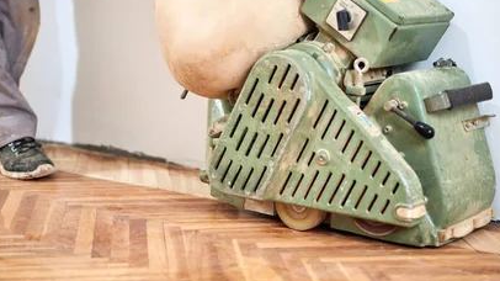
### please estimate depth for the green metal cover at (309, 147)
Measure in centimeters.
I'd say 220.4 centimeters.

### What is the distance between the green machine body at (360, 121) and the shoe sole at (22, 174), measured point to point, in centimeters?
About 94.9 centimeters.

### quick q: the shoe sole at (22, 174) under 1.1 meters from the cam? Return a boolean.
false

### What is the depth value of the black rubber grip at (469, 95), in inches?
88.0 inches, roughly.

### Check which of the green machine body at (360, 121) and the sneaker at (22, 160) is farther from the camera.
The sneaker is deeper.

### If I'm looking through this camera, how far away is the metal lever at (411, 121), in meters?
Around 2.146 meters.

